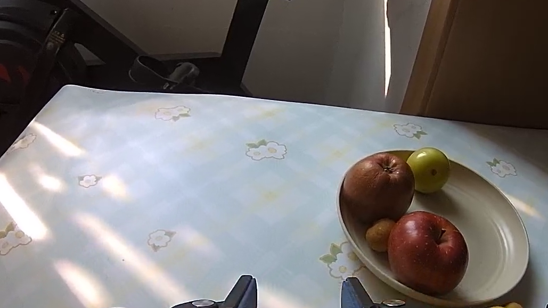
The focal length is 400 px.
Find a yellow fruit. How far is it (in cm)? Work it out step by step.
Location: (430, 164)
Edge pixels: (424, 148), (436, 190)
Size in pixels = sqrt((436 - 424)^2 + (190 - 148)^2) = 44 px
Physical size ≈ 4.5 cm
Distance = focal length * physical size / size in pixels = 400 * 4.5 / 44 = 40.9 cm
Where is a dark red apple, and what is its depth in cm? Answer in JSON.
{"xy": [426, 250], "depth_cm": 27.7}
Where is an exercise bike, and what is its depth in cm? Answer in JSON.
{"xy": [15, 56], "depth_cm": 69.7}
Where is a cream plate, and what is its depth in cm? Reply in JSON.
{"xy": [491, 229], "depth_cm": 37.8}
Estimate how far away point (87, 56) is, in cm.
80.4
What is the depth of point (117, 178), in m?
0.375
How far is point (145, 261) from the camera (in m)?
0.307
